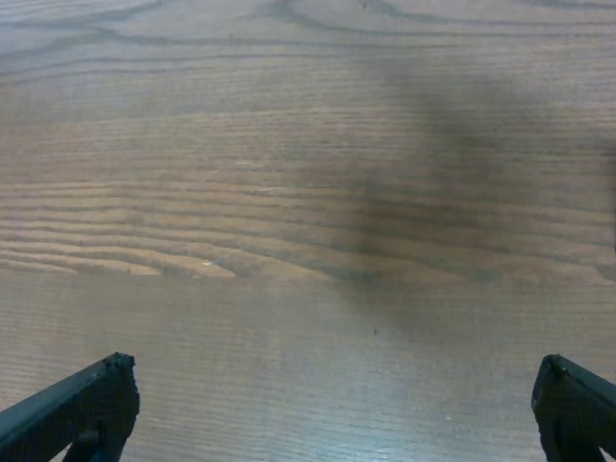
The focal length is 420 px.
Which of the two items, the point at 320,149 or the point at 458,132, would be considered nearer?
the point at 458,132

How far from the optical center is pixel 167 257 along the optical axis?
0.32 metres

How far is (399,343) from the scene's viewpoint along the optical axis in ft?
0.86

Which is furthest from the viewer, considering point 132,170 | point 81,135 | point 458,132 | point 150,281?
point 81,135

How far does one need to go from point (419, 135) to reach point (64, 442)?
11.16 inches

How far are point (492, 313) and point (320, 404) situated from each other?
0.12 m

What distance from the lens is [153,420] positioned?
28.6cm

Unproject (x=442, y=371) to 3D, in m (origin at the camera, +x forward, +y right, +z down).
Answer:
(0.252, 0.083, 0.087)

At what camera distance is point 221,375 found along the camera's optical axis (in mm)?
285

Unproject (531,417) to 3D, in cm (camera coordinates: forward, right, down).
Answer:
(23.3, 13.0, 10.8)

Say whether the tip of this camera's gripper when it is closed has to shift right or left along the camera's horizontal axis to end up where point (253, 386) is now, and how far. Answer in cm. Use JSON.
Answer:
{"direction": "left", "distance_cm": 4.0}

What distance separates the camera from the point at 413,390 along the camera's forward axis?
0.25m

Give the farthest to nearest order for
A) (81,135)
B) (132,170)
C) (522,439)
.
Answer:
(81,135)
(132,170)
(522,439)

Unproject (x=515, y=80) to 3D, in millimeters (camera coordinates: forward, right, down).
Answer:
(302, 155, -113)

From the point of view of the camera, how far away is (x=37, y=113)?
1.346 feet

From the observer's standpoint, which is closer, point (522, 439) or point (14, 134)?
point (522, 439)

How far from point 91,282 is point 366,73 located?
274 mm

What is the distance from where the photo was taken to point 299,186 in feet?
1.04

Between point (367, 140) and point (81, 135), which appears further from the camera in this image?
point (81, 135)

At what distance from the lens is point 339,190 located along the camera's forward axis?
0.31m

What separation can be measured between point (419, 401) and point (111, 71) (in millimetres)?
394

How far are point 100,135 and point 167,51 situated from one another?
0.10 m

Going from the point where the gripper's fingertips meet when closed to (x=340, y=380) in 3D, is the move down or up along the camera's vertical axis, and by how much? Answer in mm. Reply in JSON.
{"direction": "down", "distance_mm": 62}

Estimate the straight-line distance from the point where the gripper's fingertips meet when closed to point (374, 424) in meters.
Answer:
0.18

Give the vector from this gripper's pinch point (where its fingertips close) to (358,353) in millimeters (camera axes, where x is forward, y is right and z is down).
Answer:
(173, 29, 45)

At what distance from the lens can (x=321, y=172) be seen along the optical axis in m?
0.32

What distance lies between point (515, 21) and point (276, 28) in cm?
19.9
